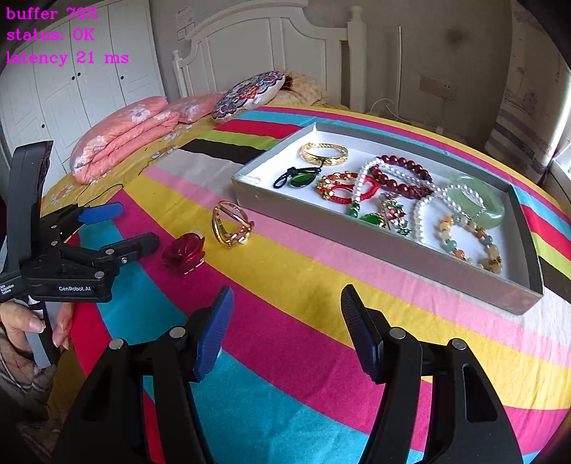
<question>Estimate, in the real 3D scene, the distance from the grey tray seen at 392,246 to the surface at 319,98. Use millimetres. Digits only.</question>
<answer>1034</answer>
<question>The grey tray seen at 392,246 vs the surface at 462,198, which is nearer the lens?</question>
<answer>grey tray seen at 392,246</answer>
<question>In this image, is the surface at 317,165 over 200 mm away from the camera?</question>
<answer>yes</answer>
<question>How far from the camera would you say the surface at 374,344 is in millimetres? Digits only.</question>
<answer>71</answer>
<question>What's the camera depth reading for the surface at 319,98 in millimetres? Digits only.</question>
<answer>915</answer>
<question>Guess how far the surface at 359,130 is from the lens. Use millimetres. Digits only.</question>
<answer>255</answer>
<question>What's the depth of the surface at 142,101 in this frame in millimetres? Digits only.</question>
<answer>911</answer>
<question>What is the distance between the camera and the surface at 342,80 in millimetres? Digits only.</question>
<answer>861</answer>
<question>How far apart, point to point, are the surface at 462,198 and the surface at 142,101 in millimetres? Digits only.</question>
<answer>1479</answer>
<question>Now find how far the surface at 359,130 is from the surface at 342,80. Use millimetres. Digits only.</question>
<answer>891</answer>
